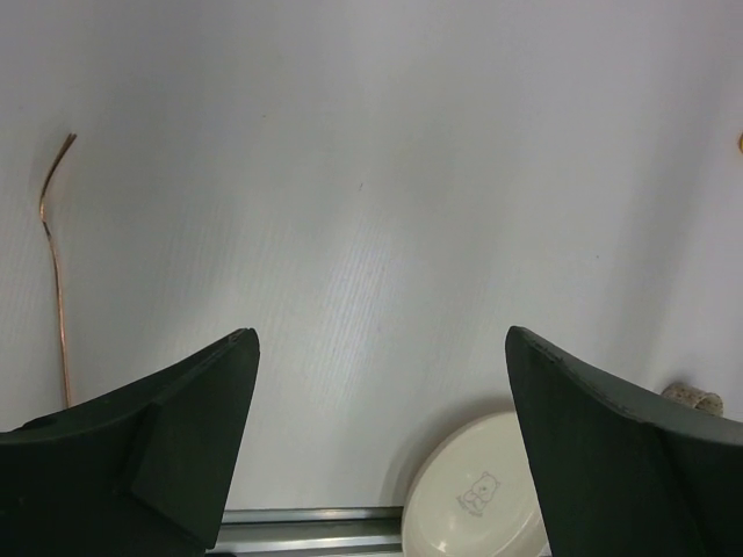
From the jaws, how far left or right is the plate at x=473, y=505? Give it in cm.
9.6 to the right
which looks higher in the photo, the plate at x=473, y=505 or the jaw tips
the jaw tips
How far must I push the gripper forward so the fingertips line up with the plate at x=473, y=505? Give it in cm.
3.9
